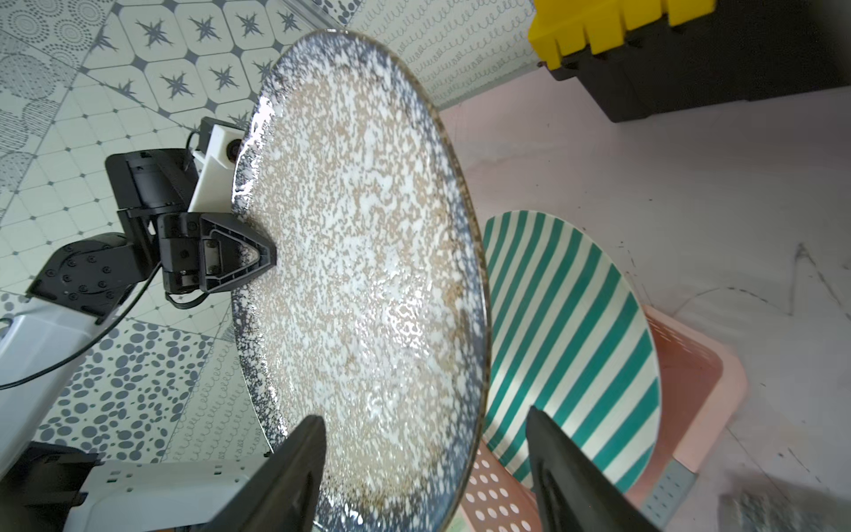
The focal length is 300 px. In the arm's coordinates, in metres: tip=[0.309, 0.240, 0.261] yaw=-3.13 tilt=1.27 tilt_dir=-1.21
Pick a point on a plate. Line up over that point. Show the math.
Plate: pixel (368, 256)
Going straight down, the gripper lands at: (469, 438)
Gap right in the image ≈ -0.031 m
Gap up in the image ≈ 0.078 m
Image right, in the arm's axes = (cos(yaw), sin(yaw)) = (cos(-3.13), sin(-3.13)) = (-1.000, -0.012)
Image up, in the arm's axes = (-sin(yaw), cos(yaw)) = (0.012, -1.000)
Move = gap right * image right + gap up * image up = -0.031 * (-1.000, -0.012) + 0.078 * (0.012, -1.000) = (0.032, -0.078) m
New position = tip + move = (0.309, 0.240) + (0.032, -0.078) = (0.341, 0.162) m
Distance to move = sqrt(0.032^2 + (-0.078)^2) = 0.084 m
Lined up before moving (within 0.02 m)? 0.084 >= 0.02, so no
